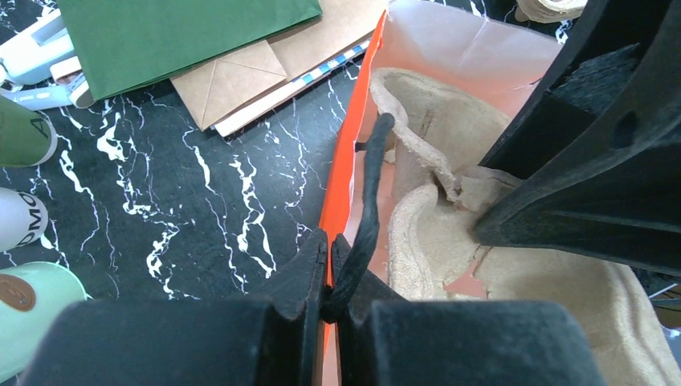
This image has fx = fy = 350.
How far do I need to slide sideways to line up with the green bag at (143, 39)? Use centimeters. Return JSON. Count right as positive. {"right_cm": -20.6}
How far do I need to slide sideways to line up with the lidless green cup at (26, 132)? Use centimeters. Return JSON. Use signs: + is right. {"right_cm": -31.1}
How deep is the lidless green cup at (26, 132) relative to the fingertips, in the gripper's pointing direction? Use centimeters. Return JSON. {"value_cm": 19.2}
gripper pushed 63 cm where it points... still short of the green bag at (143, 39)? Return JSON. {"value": false}
